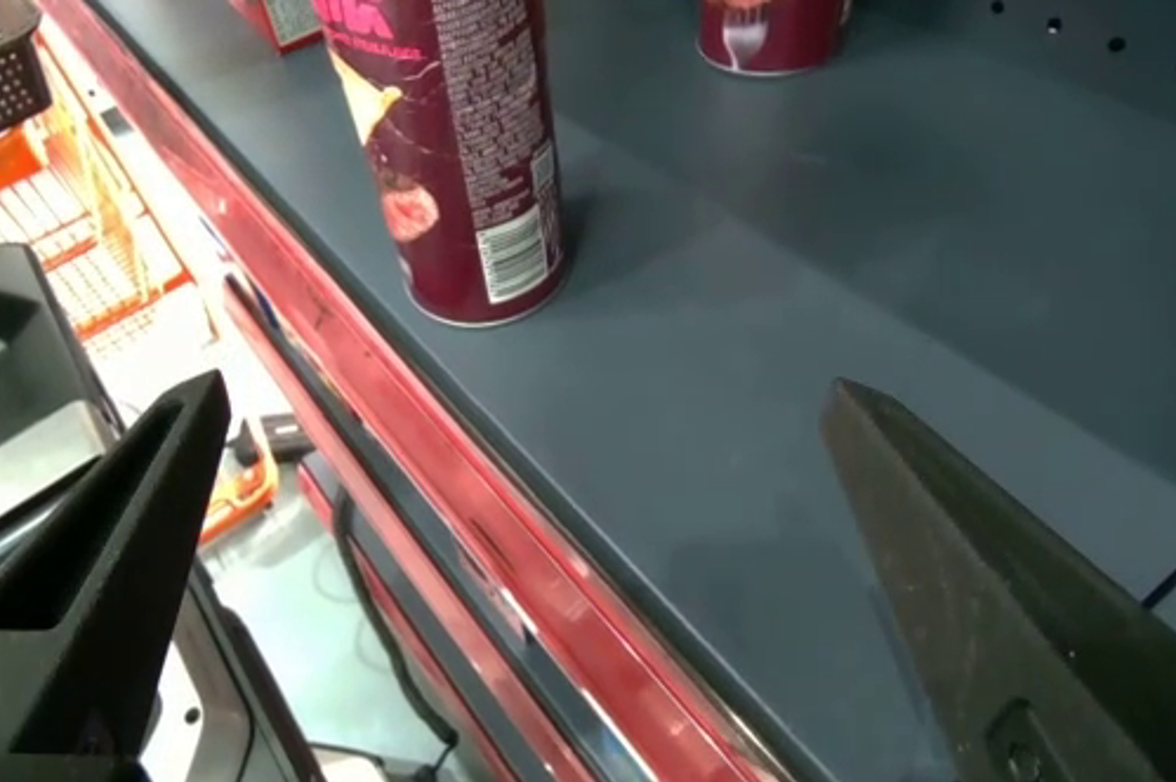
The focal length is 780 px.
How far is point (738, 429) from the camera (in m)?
0.25
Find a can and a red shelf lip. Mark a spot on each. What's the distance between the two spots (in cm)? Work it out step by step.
Can: pixel (439, 60), depth: about 22.3 cm
Red shelf lip: pixel (611, 655), depth: about 23.4 cm
Gap across the image: about 18.3 cm
Depth gap = 23.4 - 22.3 = 1.1 cm
Distance = sqrt(gap across the image^2 + depth gap^2) = sqrt(18.3^2 + 1.1^2) = 18.3 cm
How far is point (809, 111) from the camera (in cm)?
33.7
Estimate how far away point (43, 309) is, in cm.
51.3
